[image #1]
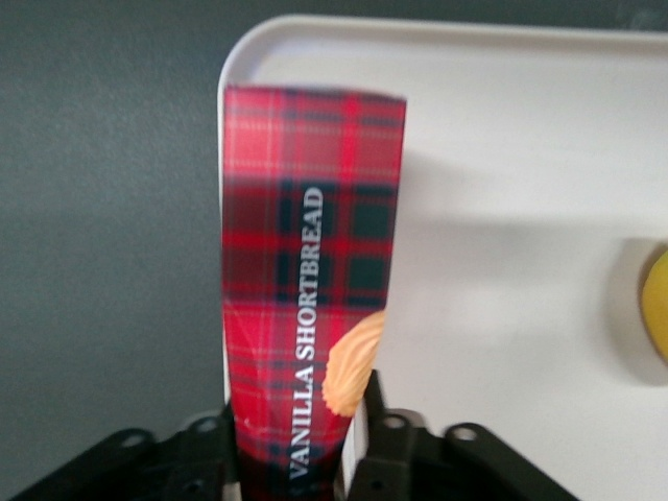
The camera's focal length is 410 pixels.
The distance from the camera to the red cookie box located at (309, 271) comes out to 9.5 centimetres.
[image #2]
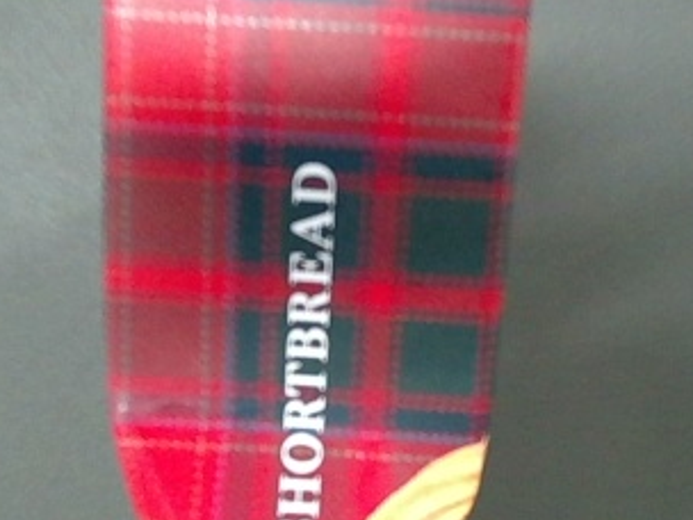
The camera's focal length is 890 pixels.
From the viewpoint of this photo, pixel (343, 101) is 8.3 centimetres away.
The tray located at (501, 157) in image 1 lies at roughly 19.8 centimetres from the camera.
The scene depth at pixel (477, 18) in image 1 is 18.8 centimetres.
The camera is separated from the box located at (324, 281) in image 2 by 8.5 centimetres.
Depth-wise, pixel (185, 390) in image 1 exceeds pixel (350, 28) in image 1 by 2.7 centimetres.
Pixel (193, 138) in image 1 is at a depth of 18.9 centimetres.
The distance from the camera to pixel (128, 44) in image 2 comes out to 8.3 centimetres.
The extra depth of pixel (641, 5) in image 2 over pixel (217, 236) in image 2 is 17.0 centimetres.
